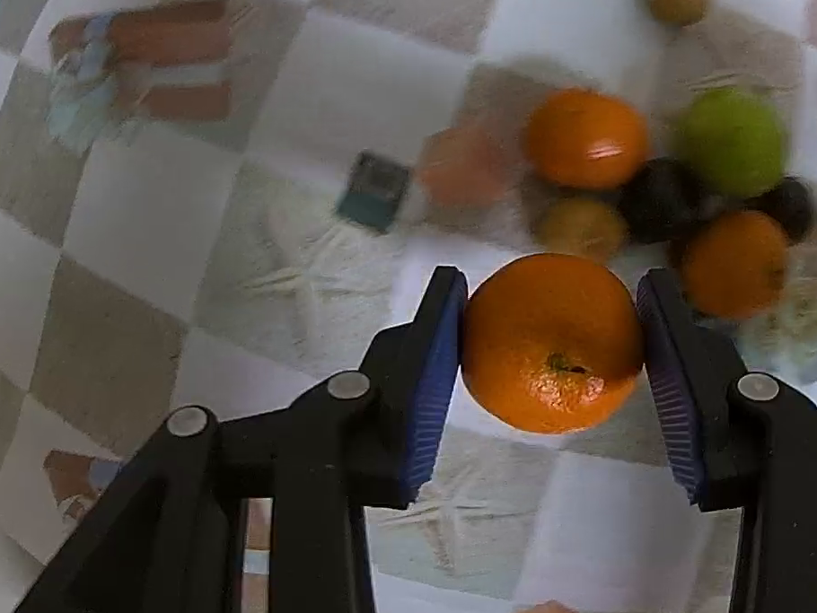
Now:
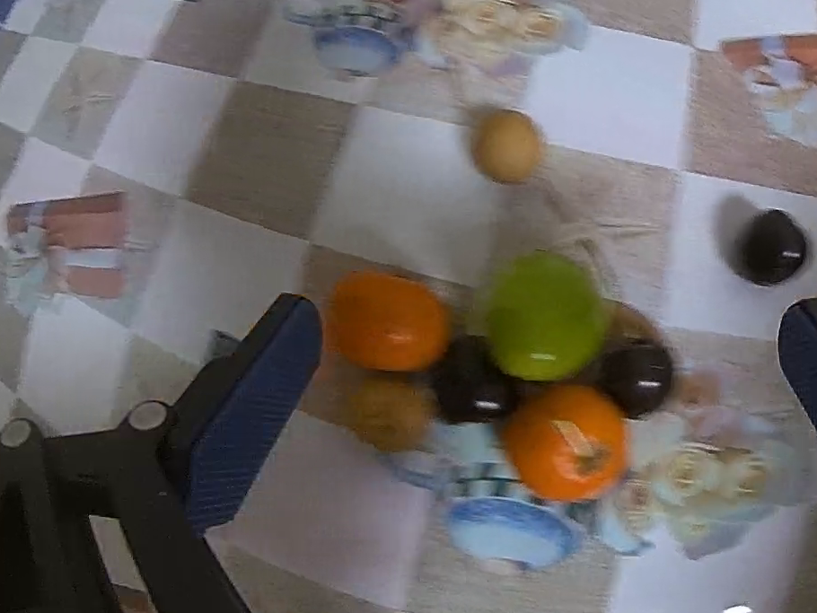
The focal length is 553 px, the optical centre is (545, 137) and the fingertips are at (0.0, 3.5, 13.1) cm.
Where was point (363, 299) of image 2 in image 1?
[581, 112]
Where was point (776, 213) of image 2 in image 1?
out of view
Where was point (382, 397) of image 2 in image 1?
[589, 214]
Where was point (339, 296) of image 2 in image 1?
[545, 109]
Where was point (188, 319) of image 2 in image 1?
[321, 141]
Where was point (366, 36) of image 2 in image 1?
out of view
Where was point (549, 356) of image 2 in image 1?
[757, 174]
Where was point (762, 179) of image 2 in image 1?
out of view
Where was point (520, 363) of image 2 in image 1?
[730, 180]
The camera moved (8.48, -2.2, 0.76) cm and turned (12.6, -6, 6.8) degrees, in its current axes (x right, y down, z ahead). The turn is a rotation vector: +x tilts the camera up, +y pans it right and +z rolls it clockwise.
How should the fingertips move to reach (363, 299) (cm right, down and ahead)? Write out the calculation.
Same point in image 1: (581, 112)
Lens distortion: significant, but it mostly cancels in the depth
Without the rotation = (581, 112) rotated by (-12.6, 6, -6.8) degrees = (645, 227)
Shift in x = 645 − 363 = 282 px
Pixels from centre = 645 − 545 = 100 px
Depth = (focal length × move right − pixels from centre × move ahead) / shift = (553 × 8.48 − 100 × 0.76) / 282 = (4689.44 − 76) / 282 = 4613.44 / 282 = 16.4 cm
Right of the camera ≈ -5.8 cm
Down from the camera ≈ 5.1 cm
From the fingertips = (right, down, depth) − fingertips = (-5.8, 5.1, 16.4) − (0.0, 3.5, 13.1) = (-5.8, 1.6, 3.3) cm
Between the fingers? no
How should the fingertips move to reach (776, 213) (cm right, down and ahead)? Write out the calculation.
Same point in image 1: out of view, so can't triangulate
Estimated depth ≈ 18.8 cm
Right of the camera ≈ 8.4 cm
Down from the camera ≈ 2.8 cm
From the fingertips = (right, down, depth) − fingertips = (8.4, 2.8, 18.8) − (0.0, 3.5, 13.1) = (8.4, -0.7, 5.7) cm
Between the fingers? no
